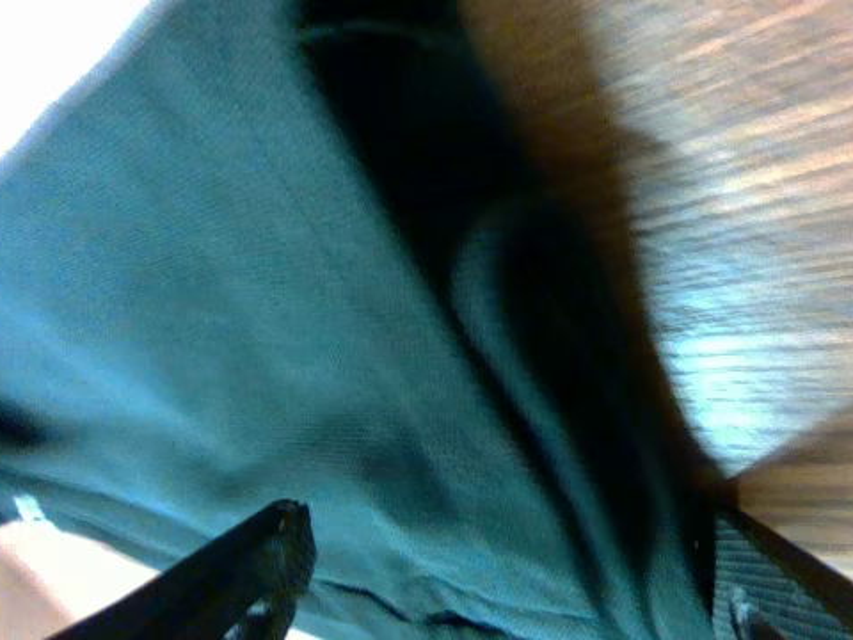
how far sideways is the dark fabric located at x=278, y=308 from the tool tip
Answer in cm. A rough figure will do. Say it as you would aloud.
four centimetres to the left

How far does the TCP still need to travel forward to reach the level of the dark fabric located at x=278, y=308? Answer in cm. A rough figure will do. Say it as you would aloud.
three centimetres

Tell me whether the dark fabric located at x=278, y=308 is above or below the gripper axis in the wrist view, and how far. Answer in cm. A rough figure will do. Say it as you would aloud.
three centimetres up

